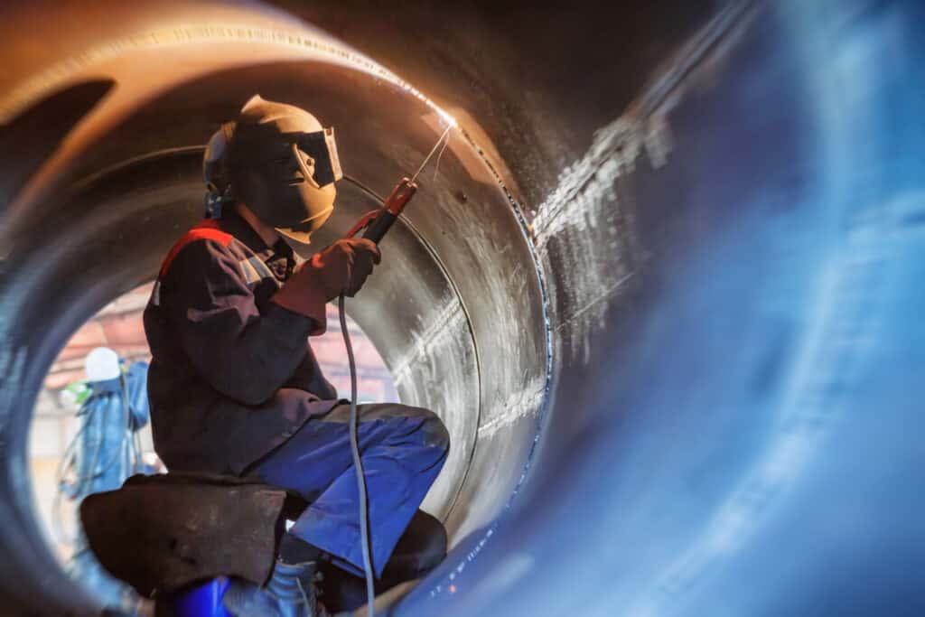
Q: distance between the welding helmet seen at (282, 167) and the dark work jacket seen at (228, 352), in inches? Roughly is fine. 19 in
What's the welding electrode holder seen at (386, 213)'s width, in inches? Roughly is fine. 2 in
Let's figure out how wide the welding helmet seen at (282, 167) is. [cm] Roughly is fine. 26 cm
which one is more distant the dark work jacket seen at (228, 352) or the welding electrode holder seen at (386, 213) the welding electrode holder
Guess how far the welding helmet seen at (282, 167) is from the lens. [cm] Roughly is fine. 278 cm
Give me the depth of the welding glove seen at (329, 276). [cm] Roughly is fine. 263 cm
